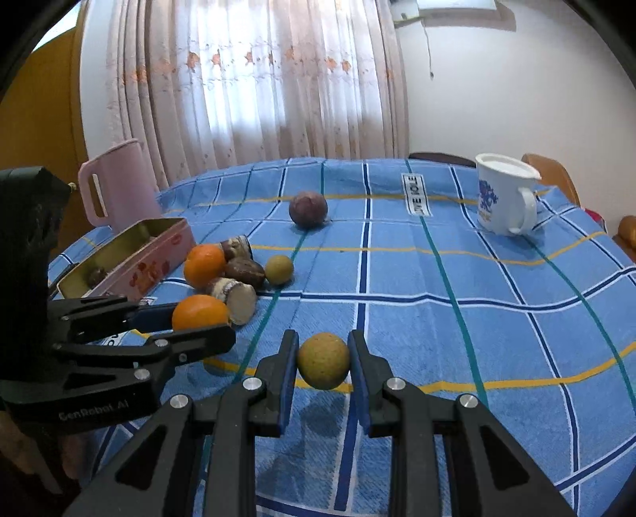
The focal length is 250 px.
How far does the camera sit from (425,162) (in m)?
0.371

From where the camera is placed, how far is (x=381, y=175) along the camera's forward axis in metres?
0.373

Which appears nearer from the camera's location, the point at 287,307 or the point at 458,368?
the point at 458,368

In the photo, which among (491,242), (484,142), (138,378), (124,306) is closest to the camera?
(138,378)

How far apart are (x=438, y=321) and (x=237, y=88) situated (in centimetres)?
143.5

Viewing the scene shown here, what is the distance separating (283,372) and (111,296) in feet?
0.508

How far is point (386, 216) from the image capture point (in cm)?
32.8

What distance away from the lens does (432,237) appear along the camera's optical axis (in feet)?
0.880

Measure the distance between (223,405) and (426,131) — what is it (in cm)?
265.1

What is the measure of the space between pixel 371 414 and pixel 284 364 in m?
0.039

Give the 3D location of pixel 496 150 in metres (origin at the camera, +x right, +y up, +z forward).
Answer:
(1.637, 1.143, 1.610)

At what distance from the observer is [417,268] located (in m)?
0.217

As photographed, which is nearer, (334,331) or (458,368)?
(458,368)

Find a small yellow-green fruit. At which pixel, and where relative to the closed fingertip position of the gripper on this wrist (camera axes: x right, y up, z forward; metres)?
(324, 361), offset (0.001, -0.001, -0.029)

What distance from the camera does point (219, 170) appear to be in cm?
50.1

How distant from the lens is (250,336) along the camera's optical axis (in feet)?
0.575

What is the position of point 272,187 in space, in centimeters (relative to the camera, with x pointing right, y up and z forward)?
(-8.9, 16.2, 42.9)

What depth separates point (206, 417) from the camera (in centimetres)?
6.3
